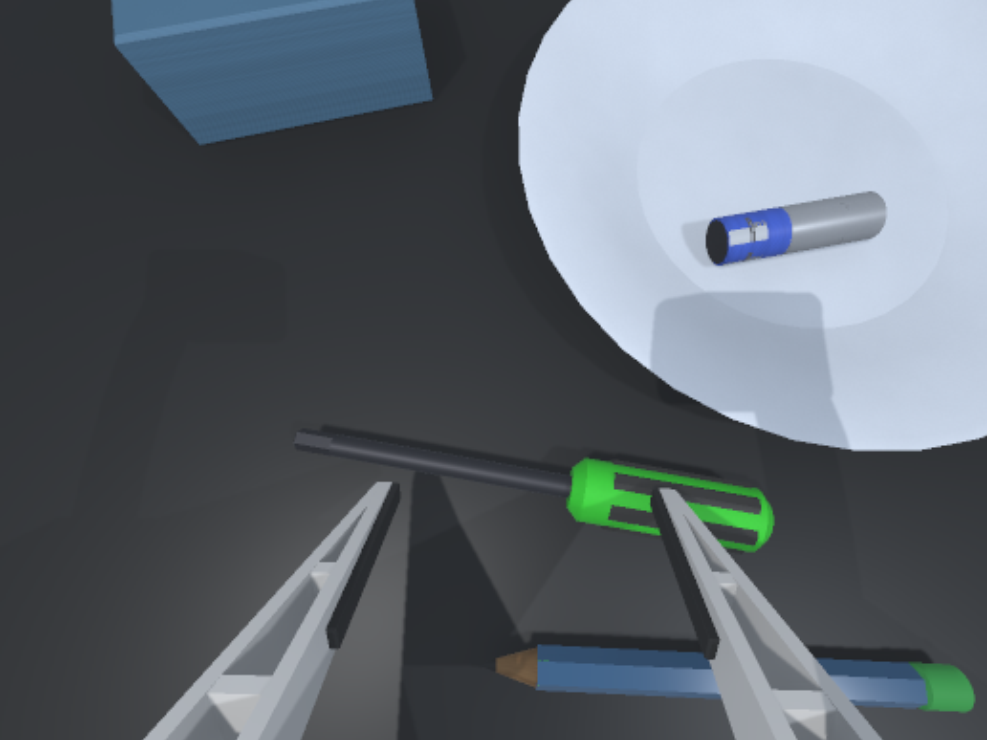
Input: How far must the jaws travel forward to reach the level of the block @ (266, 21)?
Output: 6.1 centimetres
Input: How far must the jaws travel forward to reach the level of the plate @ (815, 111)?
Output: 9.6 centimetres
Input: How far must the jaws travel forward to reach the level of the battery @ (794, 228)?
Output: 5.1 centimetres
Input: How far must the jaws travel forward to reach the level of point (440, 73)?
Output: 10.5 centimetres
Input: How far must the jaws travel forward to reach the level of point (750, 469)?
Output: 2.2 centimetres
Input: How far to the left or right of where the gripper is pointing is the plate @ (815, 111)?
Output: right: 10.0 centimetres
